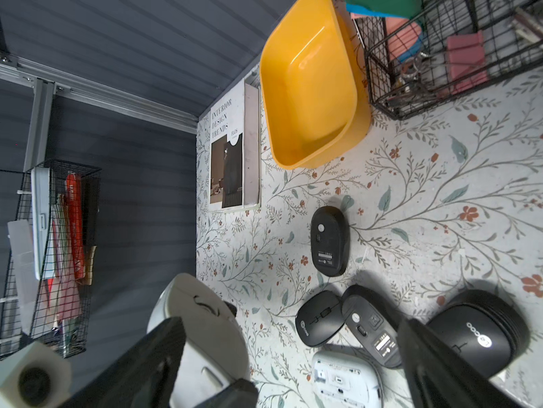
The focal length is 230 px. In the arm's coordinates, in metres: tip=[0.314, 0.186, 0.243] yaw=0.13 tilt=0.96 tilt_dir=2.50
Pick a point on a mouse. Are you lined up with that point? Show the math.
Mouse: pixel (319, 319)
Where the gripper would land if lowered vertically: (444, 272)
Offset right in the image ≈ -0.161 m
Offset up in the image ≈ -0.079 m
Image right, in the arm's axes = (cos(yaw), sin(yaw)) = (cos(0.13), sin(0.13)) = (0.992, 0.130)
Image up, in the arm's axes = (-sin(yaw), cos(yaw)) = (-0.130, 0.992)
Move = offset right × image right + offset up × image up = -0.161 × (0.992, 0.130) + (-0.079) × (-0.130, 0.992) = (-0.149, -0.099) m
New position = tip + move = (0.314, 0.186) + (-0.149, -0.099) = (0.165, 0.087) m
Length of the move = √((-0.149)² + (-0.099)²) = 0.179 m
Lined up (within 0.02 m)? 0.179 ≥ 0.02, so no
